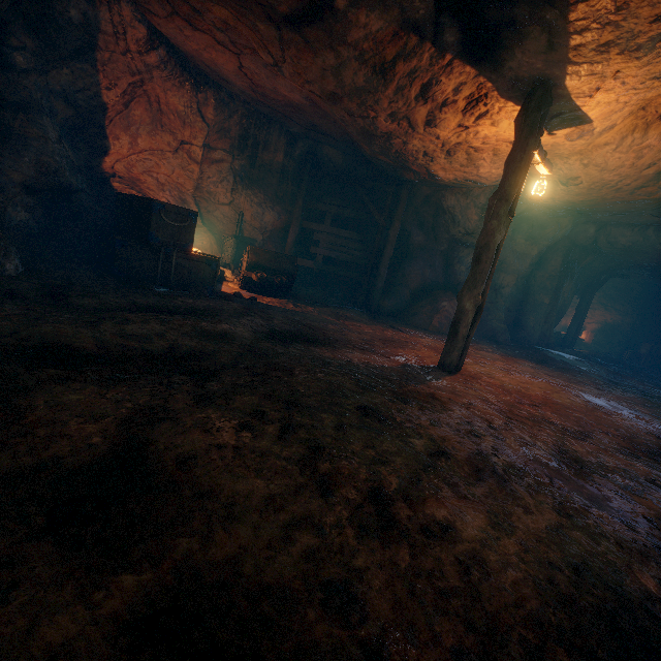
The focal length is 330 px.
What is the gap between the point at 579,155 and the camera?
747 cm

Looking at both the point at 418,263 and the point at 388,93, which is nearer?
the point at 388,93

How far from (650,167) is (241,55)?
8.88 m

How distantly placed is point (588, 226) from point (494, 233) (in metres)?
10.5

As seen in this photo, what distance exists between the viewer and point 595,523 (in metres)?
2.46

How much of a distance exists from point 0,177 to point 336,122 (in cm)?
729

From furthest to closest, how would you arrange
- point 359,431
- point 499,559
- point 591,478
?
point 591,478
point 359,431
point 499,559

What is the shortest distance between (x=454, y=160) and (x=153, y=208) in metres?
7.08

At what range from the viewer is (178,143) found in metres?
9.77

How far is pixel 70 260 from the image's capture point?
6949 mm

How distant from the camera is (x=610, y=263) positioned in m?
15.0

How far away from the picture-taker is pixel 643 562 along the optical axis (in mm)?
2168

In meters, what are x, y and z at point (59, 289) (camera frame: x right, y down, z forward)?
(-4.13, -0.62, 5.04)

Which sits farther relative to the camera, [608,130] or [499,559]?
[608,130]

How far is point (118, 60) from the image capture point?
7.18 meters

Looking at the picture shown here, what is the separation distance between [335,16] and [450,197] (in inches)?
295

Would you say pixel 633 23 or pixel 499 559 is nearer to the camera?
pixel 499 559

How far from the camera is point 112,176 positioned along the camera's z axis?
896 cm

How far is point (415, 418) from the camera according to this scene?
3277 mm

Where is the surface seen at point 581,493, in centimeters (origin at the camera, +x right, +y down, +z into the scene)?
(217, 140, 285)

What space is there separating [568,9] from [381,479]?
562cm

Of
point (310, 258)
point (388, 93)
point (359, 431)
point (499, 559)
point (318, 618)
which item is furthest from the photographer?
point (310, 258)

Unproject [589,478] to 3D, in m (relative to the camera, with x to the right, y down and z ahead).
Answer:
(2.50, 1.43, 3.19)
